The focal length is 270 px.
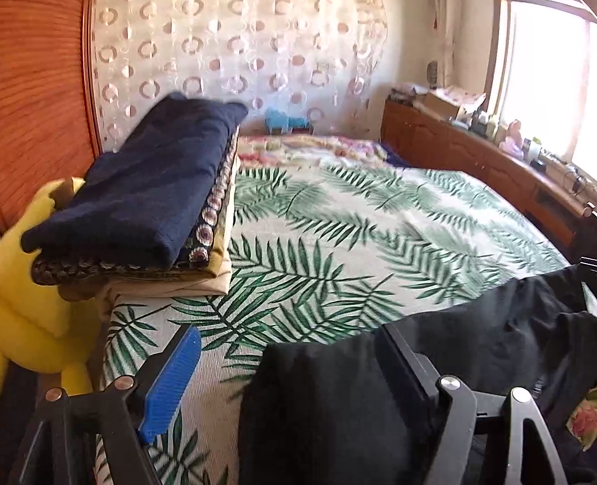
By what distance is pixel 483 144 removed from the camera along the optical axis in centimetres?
122.3

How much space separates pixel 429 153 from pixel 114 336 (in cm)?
193.6

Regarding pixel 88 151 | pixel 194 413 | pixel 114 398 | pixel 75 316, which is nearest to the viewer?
pixel 114 398

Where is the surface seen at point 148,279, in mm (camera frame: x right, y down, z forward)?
(-113, 27, 184)

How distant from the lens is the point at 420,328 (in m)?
0.17

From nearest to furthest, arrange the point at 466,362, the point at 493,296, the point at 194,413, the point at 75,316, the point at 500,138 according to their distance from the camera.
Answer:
the point at 194,413, the point at 466,362, the point at 493,296, the point at 75,316, the point at 500,138

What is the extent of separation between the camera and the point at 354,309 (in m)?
0.20

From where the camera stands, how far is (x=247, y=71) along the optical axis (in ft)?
5.24

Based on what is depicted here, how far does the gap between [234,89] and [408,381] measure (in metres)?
1.99

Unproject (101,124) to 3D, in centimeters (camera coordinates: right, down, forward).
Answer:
(-139.4, -88.6, 145.0)

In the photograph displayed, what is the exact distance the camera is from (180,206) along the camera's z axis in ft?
0.52

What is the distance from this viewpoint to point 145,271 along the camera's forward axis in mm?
175

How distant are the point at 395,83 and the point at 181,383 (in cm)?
241.4

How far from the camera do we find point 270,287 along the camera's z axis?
0.21 meters

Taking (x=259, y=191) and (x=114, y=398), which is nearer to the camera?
(x=114, y=398)

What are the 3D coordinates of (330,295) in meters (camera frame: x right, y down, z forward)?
(0.026, 0.041, 0.212)

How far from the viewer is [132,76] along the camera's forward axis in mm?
1346

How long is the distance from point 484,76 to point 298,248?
2120 millimetres

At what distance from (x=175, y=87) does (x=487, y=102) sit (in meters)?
2.17

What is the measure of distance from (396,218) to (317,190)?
105 millimetres

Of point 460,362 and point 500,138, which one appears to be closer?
point 460,362

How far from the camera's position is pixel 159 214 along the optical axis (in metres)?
0.14

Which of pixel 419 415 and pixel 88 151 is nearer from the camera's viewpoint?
pixel 419 415
